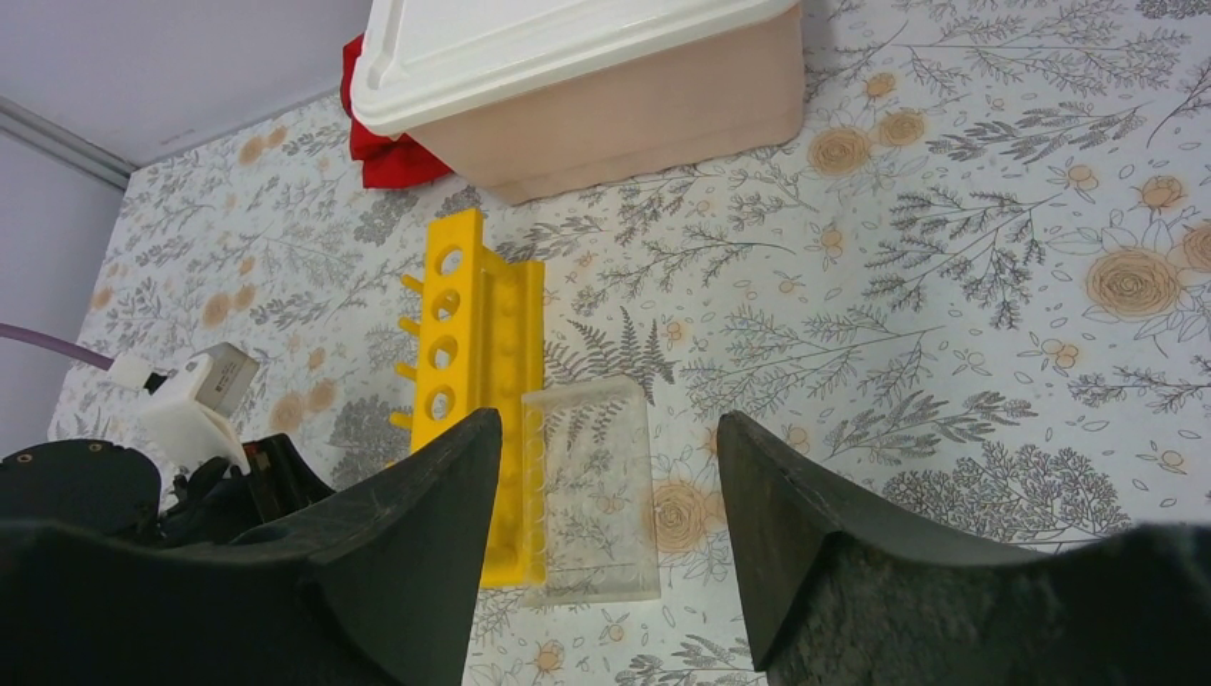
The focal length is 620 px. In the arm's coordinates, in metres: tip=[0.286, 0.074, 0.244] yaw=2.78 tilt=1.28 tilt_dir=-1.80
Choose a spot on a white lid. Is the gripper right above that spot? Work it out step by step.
White lid: at (456, 53)
Where the gripper would land: (779, 522)
Gap right in the image ≈ -0.135 m
Gap up in the image ≈ 0.261 m
Image right, in the arm's axes = (cos(yaw), sin(yaw)) = (cos(2.78), sin(2.78)) = (-0.935, 0.354)
Image up, in the arm's axes = (-sin(yaw), cos(yaw)) = (-0.354, -0.935)
Move = gap right × image right + gap up × image up = -0.135 × (-0.935, 0.354) + 0.261 × (-0.354, -0.935) = (0.034, -0.292) m
Goal = tip + move = (0.286, 0.074) + (0.034, -0.292) = (0.320, -0.218) m
Distance to move = √(0.034² + (-0.292)²) = 0.294 m
Lined up (within 0.02 m)? 0.294 ≥ 0.02, so no
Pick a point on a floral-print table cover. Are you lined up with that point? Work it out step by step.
Floral-print table cover: at (910, 282)
Where the gripper would land: (779, 522)
Gap right in the image ≈ 0.091 m
Gap up in the image ≈ 0.136 m
Image right, in the arm's axes = (cos(yaw), sin(yaw)) = (cos(2.78), sin(2.78)) = (-0.935, 0.354)
Image up, in the arm's axes = (-sin(yaw), cos(yaw)) = (-0.354, -0.935)
Move = gap right × image right + gap up × image up = 0.091 × (-0.935, 0.354) + 0.136 × (-0.354, -0.935) = (-0.133, -0.095) m
Goal = tip + move = (0.286, 0.074) + (-0.133, -0.095) = (0.153, -0.021) m
Distance to move = √((-0.133)² + (-0.095)²) = 0.163 m
Lined up (within 0.02 m)? 0.163 ≥ 0.02, so no
